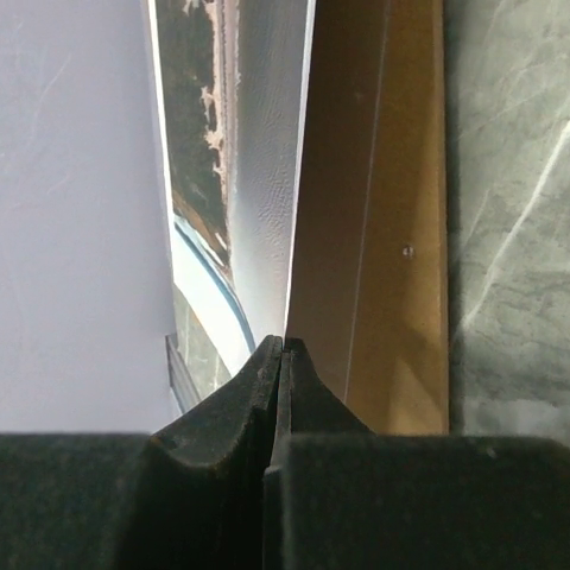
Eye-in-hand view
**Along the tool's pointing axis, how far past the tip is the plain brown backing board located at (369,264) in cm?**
2.1 centimeters.

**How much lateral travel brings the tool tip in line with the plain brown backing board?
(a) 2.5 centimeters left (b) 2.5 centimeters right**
(b) 2.5 centimeters right

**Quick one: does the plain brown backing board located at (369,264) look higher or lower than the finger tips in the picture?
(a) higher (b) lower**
(a) higher

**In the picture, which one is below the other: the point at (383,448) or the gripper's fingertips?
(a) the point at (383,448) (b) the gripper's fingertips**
(a) the point at (383,448)

